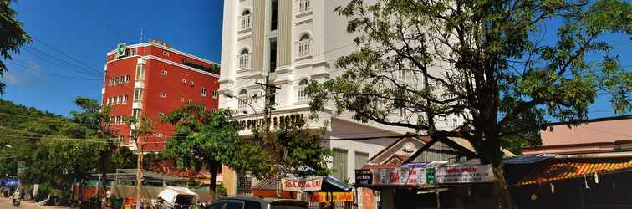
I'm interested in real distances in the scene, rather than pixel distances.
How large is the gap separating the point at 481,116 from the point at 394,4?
11.8 feet

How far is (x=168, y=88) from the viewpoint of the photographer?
204ft

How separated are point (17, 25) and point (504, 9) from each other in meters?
10.6

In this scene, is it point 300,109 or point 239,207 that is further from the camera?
point 300,109

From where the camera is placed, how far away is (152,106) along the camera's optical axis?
59.6 metres

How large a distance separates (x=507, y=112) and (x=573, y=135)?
16.6m

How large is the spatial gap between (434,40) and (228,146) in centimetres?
1685

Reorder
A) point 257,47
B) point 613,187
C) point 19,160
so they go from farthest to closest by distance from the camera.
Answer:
point 19,160
point 257,47
point 613,187

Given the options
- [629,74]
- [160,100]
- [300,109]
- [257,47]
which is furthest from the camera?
[160,100]

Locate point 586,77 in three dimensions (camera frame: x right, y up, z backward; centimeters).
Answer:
(572, 57, -1085)

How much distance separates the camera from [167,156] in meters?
29.1

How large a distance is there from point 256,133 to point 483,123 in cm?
1382

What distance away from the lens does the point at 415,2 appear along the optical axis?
511 inches

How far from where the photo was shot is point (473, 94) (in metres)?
12.2

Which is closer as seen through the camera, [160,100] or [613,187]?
[613,187]

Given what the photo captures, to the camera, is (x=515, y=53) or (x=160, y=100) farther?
(x=160, y=100)

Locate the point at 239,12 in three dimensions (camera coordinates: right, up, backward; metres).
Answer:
(-5.99, 7.23, -40.16)

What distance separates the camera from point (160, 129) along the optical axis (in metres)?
60.1

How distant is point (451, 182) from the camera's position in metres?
13.7

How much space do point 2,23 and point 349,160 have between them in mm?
26070

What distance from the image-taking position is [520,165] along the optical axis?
1430 cm

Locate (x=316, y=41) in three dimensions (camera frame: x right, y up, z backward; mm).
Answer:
(28, 4208, -34188)

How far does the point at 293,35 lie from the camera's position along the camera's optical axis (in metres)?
36.0
